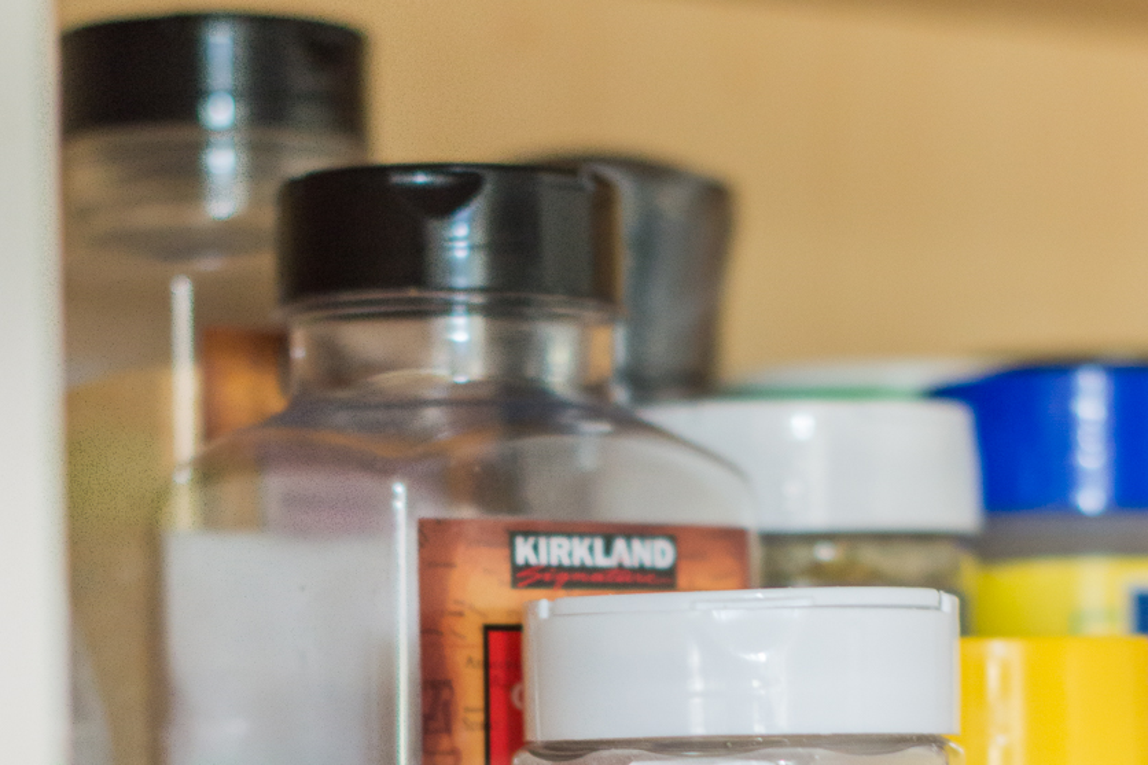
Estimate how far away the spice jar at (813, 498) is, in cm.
68.5
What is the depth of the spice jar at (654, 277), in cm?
73.3
